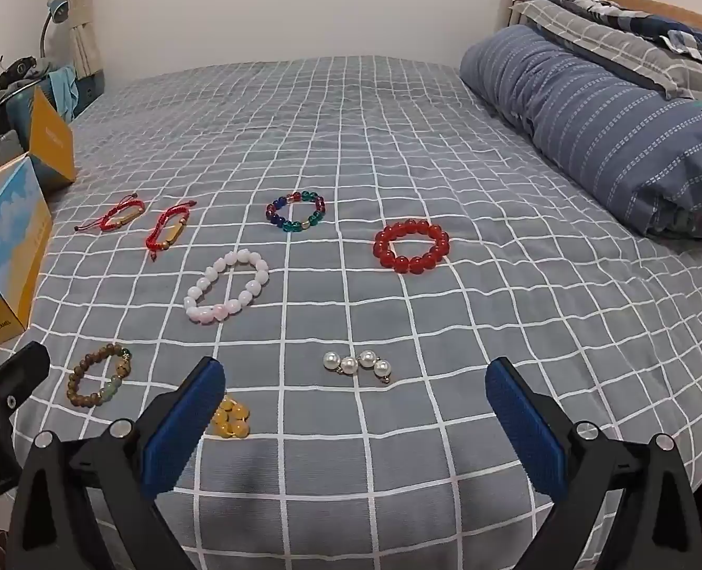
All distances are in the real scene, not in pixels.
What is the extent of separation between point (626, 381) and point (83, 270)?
53.1cm

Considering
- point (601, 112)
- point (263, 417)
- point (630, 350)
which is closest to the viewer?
point (263, 417)

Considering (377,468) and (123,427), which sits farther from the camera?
(377,468)

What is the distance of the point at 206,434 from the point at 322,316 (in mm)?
121

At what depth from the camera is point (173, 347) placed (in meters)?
0.21

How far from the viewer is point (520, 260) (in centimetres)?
29.3

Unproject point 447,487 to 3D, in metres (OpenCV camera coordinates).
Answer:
(0.054, 0.115, 0.150)

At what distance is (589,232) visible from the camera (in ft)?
1.04

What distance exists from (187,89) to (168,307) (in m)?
0.95

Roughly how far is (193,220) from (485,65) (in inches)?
33.43

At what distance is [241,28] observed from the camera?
0.85 metres

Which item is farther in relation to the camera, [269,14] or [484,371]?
[269,14]

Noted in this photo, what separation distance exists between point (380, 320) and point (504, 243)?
0.559 ft

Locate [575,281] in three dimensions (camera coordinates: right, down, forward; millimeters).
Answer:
(227, -1, 269)

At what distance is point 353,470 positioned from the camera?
15.9 centimetres

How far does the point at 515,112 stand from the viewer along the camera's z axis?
0.62 meters

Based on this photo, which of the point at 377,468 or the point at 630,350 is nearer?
the point at 377,468

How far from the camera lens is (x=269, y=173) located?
1.351ft

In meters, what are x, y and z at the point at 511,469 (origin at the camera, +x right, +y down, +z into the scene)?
(0.095, 0.112, 0.154)

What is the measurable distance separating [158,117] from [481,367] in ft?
3.12

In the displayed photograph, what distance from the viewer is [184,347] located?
0.21 m

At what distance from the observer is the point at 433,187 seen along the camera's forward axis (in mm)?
393

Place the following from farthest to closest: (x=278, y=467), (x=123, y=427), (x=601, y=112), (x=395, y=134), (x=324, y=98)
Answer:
(x=324, y=98) > (x=395, y=134) > (x=601, y=112) > (x=278, y=467) > (x=123, y=427)
